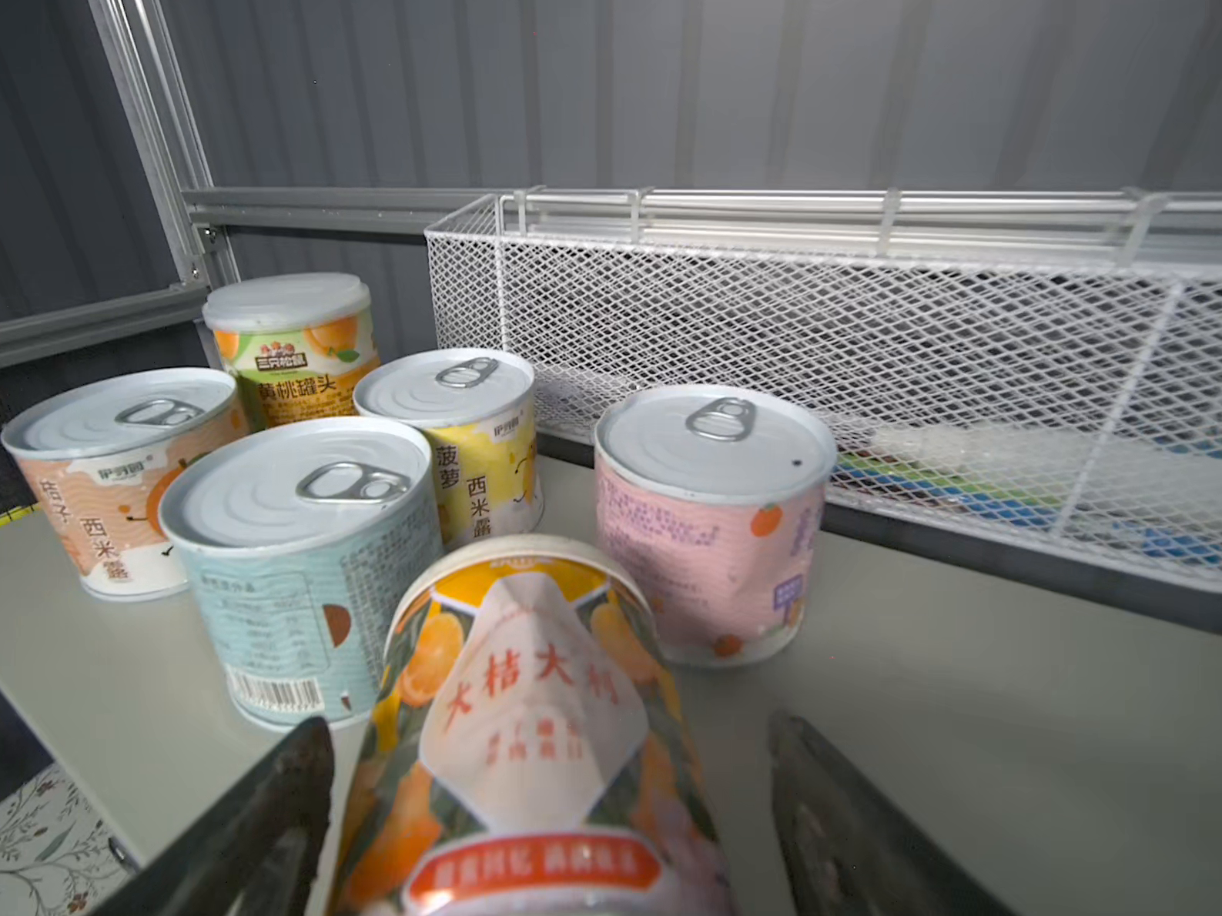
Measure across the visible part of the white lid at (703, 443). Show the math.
Real size ≈ 7.3 cm
Edge pixels: (595, 434), (835, 454)
Size in the image = √((835 − 595)² + (454 − 434)²) = 241 px
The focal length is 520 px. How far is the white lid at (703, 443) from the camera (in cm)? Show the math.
Depth = focal length × real size / size in the image = 520 × 7.3 / 241 = 15.8 cm
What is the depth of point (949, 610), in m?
0.182
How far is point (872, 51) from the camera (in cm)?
27.0
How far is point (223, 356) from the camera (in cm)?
24.3
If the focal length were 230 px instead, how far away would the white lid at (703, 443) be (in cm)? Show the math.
Depth = focal length × real size / size in the image = 230 × 7.3 / 241 = 7.0 cm
